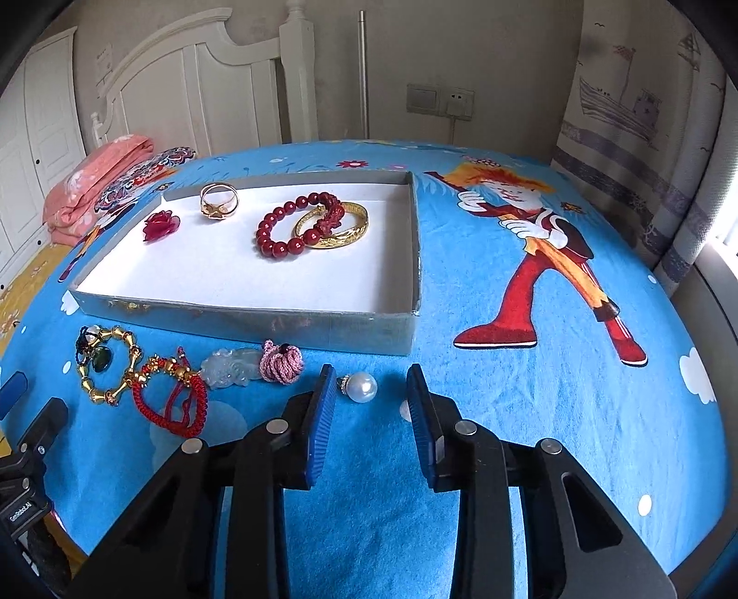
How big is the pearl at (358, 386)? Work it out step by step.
Real span ~ 1.4 cm
Edges: (354, 372), (363, 403)
Apparent span = sqrt((363 - 354)**2 + (403 - 372)**2) = 32 px
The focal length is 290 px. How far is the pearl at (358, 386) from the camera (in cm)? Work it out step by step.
Distance = focal length * real span / apparent span = 290 * 1.4 / 32 = 12.7 cm
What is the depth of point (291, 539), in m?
0.08
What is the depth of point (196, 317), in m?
0.13
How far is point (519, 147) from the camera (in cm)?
60.6
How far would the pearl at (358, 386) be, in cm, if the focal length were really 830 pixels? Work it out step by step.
Distance = focal length * real span / apparent span = 830 * 1.4 / 32 = 36.3 cm
